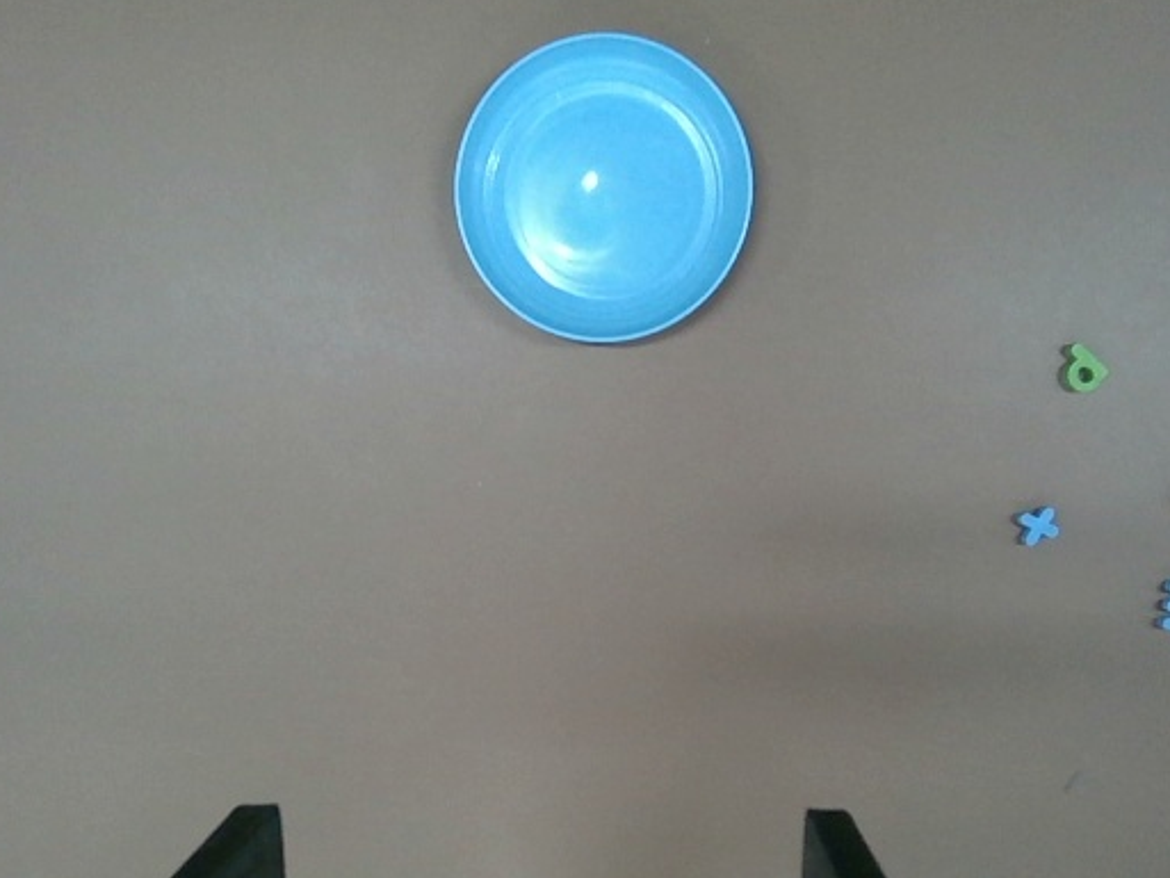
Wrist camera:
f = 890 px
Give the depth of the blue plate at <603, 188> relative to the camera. Roughly 60.5 cm.
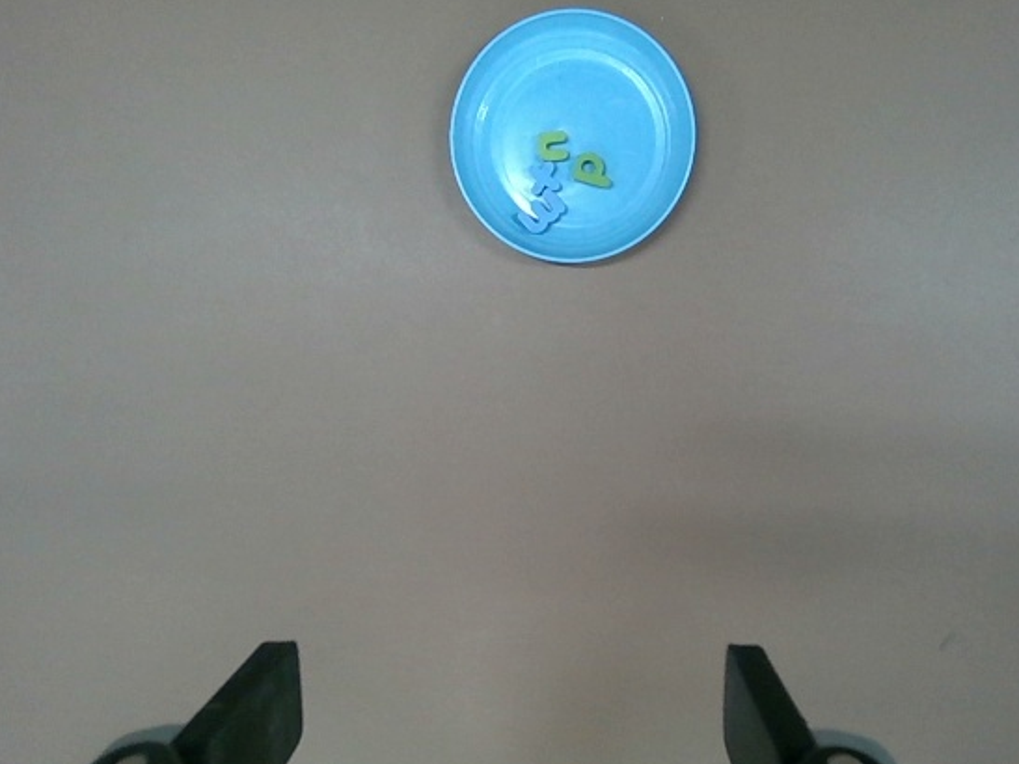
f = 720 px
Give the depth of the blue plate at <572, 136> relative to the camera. Roughly 60.1 cm.
